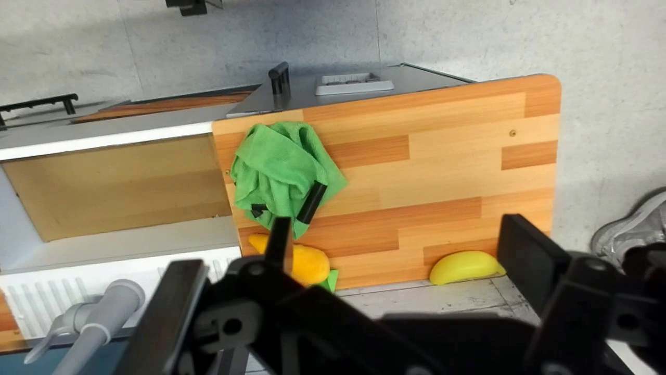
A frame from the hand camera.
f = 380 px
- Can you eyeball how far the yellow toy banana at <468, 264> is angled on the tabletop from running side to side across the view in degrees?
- 10 deg
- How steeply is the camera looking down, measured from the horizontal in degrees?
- 69 deg
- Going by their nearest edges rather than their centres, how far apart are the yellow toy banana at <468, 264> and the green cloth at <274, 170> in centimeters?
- 15.9 centimeters
